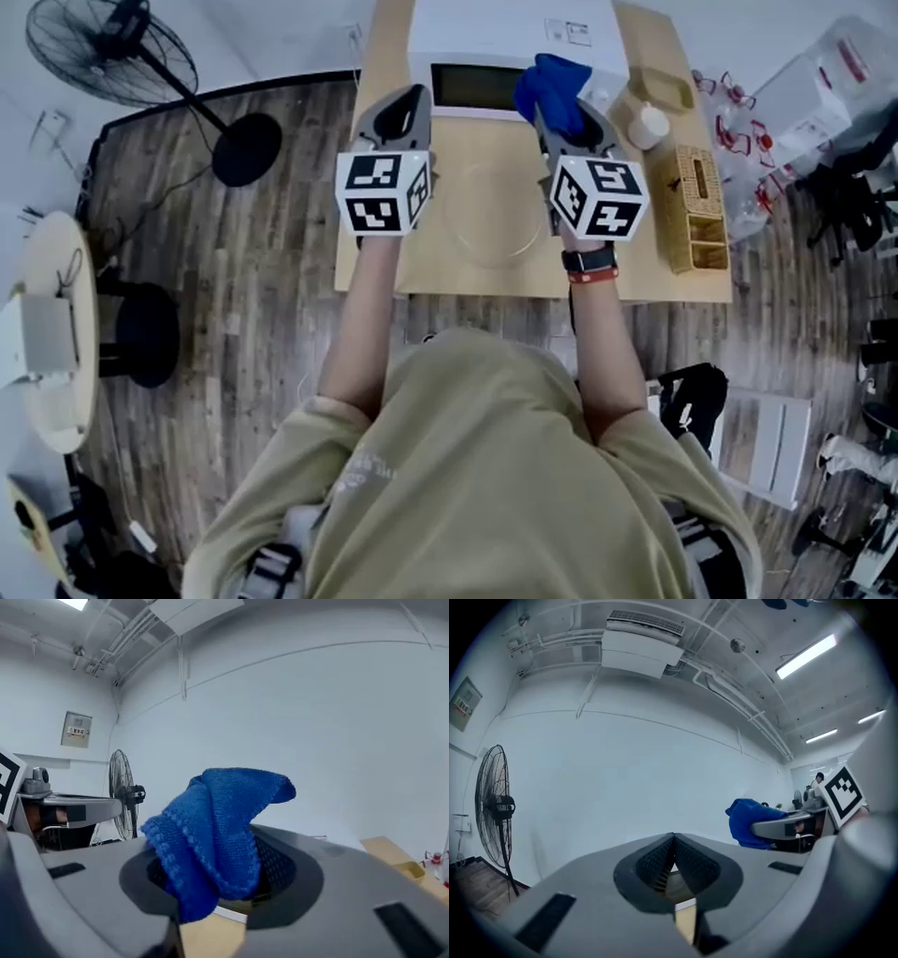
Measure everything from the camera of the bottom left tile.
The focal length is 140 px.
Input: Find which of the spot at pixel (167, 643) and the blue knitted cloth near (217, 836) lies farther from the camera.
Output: the spot at pixel (167, 643)
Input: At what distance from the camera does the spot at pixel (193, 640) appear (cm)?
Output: 132.9 cm
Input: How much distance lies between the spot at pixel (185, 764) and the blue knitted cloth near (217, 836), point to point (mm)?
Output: 1325 mm
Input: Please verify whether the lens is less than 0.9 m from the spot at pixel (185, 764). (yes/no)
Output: no
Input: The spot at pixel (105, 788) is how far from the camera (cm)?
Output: 208.0 cm
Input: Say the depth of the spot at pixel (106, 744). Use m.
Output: 2.061 m
